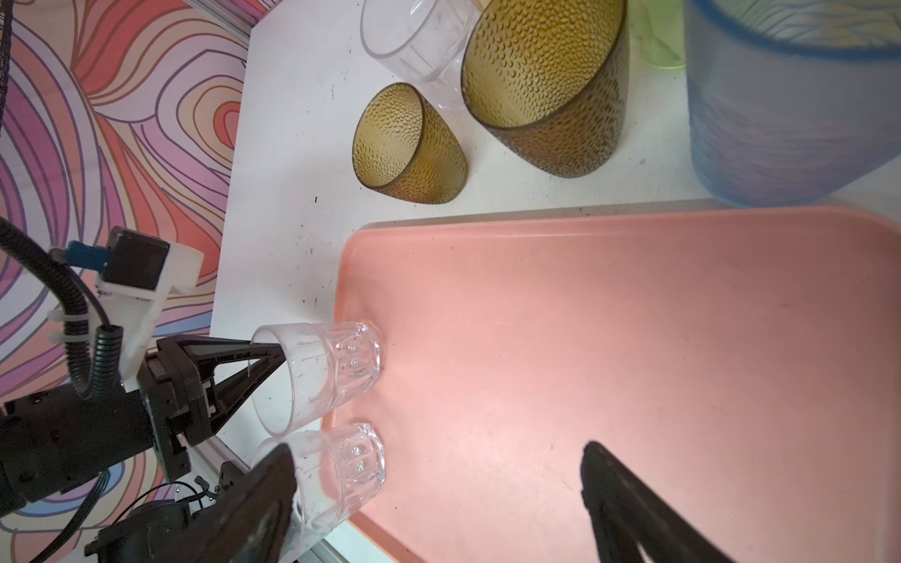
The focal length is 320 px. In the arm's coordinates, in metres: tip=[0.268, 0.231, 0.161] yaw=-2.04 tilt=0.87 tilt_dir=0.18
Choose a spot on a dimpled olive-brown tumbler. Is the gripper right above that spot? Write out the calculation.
Dimpled olive-brown tumbler: pixel (545, 59)
Where the gripper would land: (565, 399)
Offset right in the image ≈ 0.017 m, after correcting for the viewing angle (in raw pixels, the point is left of the landing spot)
Offset up in the image ≈ 0.195 m
Image right, in the arm's axes = (cos(yaw), sin(yaw)) = (cos(-2.04), sin(-2.04)) = (-0.452, -0.892)
Image up, in the arm's axes = (-sin(yaw), cos(yaw)) = (0.892, -0.452)
Move = offset right × image right + offset up × image up = 0.017 × (-0.452, -0.892) + 0.195 × (0.892, -0.452) = (0.166, -0.103) m
Target = tip + move = (0.268, 0.231) + (0.166, -0.103) = (0.434, 0.128) m
Length of the move = √(0.166² + (-0.103)²) = 0.195 m
Lined up (within 0.02 m)? 0.195 ≥ 0.02, so no
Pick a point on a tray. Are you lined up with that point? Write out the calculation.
Tray: pixel (690, 338)
Where the gripper would land: (565, 399)
Offset right in the image ≈ 0.071 m
Offset up in the image ≈ 0.037 m
Image right, in the arm's axes = (cos(yaw), sin(yaw)) = (cos(-2.04), sin(-2.04)) = (-0.452, -0.892)
Image up, in the arm's axes = (-sin(yaw), cos(yaw)) = (0.892, -0.452)
Move = offset right × image right + offset up × image up = 0.071 × (-0.452, -0.892) + 0.037 × (0.892, -0.452) = (0.001, -0.080) m
Target = tip + move = (0.268, 0.231) + (0.001, -0.080) = (0.269, 0.151) m
Length of the move = √(0.001² + (-0.080)²) = 0.080 m
Lined up (within 0.02 m)? 0.080 ≥ 0.02, so no
